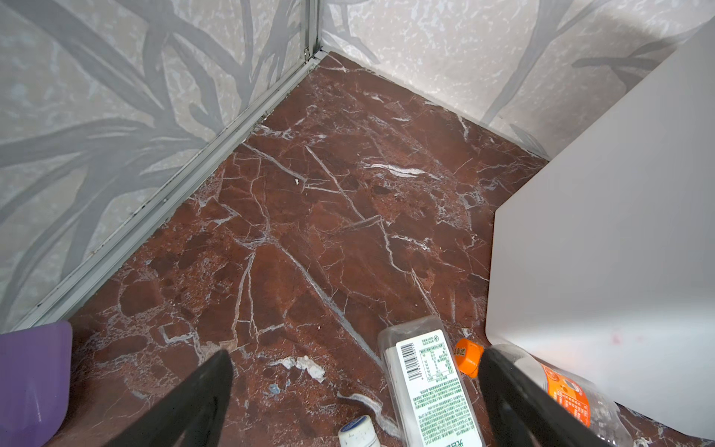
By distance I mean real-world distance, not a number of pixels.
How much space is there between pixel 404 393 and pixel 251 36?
0.49m

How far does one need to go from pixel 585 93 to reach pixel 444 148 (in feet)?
0.79

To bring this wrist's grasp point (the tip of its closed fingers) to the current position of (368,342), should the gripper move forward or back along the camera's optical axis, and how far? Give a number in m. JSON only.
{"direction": "forward", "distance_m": 0.181}

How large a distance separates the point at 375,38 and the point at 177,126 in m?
0.38

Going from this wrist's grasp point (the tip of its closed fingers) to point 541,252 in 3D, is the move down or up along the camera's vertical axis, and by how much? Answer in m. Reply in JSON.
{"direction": "up", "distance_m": 0.022}

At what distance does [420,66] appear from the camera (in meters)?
0.49

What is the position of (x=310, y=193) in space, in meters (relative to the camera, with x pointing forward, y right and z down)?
(0.344, -0.062, -0.038)

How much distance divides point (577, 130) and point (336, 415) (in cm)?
57.7

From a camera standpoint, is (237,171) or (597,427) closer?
(597,427)

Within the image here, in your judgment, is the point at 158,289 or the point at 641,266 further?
the point at 158,289

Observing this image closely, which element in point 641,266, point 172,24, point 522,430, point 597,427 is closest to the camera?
point 522,430

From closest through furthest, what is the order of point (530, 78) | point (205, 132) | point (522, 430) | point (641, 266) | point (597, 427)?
point (522, 430) → point (641, 266) → point (597, 427) → point (205, 132) → point (530, 78)

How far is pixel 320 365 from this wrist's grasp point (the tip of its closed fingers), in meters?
0.19

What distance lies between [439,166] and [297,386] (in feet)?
1.14

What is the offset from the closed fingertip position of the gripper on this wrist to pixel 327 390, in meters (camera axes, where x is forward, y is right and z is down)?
(0.154, -0.027, 0.105)

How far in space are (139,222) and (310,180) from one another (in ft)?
0.75

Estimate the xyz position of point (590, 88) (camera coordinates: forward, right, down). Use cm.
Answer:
(40.7, 38.1, -20.4)

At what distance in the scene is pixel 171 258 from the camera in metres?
0.27

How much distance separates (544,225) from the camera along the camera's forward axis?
0.883 ft

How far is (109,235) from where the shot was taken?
316mm

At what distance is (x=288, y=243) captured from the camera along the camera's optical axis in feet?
1.00

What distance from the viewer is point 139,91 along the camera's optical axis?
0.28 meters

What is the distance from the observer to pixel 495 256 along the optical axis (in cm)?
34.0

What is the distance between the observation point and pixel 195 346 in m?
0.24

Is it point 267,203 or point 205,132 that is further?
point 205,132

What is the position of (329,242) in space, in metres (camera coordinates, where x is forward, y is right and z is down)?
(0.317, -0.034, 0.024)

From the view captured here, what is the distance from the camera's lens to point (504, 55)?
1.383 ft
